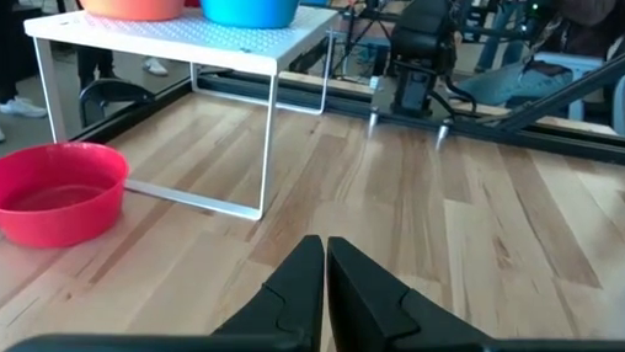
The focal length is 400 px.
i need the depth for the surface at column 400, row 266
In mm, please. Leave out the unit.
356
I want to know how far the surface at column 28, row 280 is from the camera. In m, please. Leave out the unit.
0.29
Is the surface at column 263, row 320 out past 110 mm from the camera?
no
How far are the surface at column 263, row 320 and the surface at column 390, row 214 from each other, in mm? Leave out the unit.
380
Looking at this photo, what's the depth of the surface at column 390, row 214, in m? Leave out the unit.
0.43
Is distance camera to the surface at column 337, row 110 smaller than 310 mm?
no
